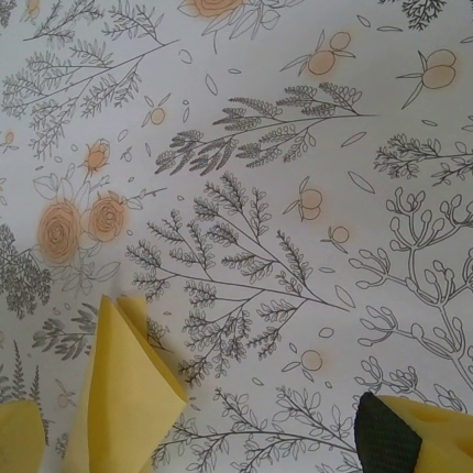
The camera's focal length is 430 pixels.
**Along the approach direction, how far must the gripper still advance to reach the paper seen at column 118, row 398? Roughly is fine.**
0.10 m

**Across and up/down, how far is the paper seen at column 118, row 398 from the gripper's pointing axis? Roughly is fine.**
left 0.04 m, down 0.09 m

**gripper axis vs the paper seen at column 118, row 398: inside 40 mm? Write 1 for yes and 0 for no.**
0

